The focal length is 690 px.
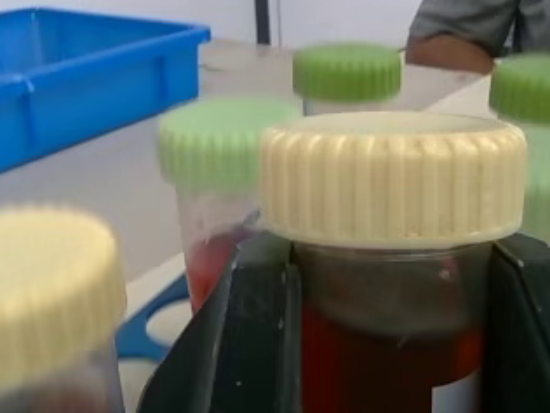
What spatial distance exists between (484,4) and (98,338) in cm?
85.5

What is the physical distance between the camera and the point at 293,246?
0.279 ft

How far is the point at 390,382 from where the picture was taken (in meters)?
0.08

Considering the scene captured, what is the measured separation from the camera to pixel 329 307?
0.08 meters

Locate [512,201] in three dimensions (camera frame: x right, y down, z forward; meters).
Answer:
(0.028, -0.001, 0.078)

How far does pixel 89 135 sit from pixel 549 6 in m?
0.59

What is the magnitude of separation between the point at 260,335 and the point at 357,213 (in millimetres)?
17

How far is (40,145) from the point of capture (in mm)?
468

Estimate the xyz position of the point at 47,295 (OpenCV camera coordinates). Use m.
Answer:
(-0.032, 0.013, 0.101)

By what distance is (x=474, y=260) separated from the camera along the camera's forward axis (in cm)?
8.1

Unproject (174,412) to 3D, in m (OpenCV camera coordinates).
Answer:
(-0.009, 0.019, 0.065)

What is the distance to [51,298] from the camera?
10.1 centimetres

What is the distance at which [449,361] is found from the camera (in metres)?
0.08

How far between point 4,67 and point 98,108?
0.23m

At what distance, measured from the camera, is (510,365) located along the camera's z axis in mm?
76

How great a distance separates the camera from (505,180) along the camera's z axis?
76 mm

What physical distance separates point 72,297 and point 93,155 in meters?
0.39
